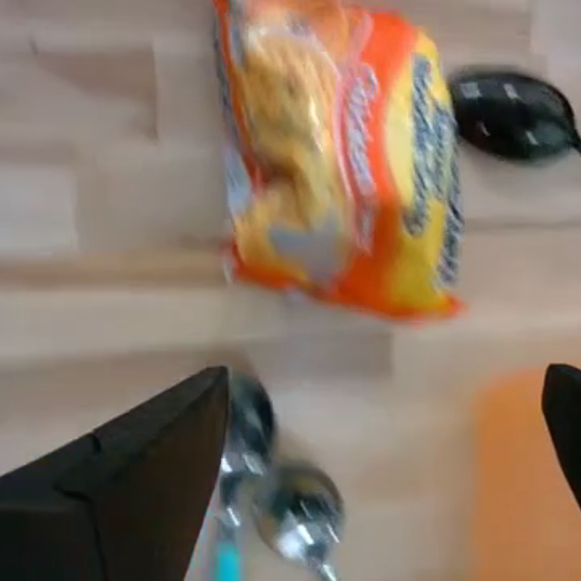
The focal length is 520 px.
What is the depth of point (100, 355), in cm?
22.8
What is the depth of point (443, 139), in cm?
19.8
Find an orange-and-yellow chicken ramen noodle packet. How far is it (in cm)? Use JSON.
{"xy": [341, 163], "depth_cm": 18.1}
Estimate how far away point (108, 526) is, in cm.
6.3
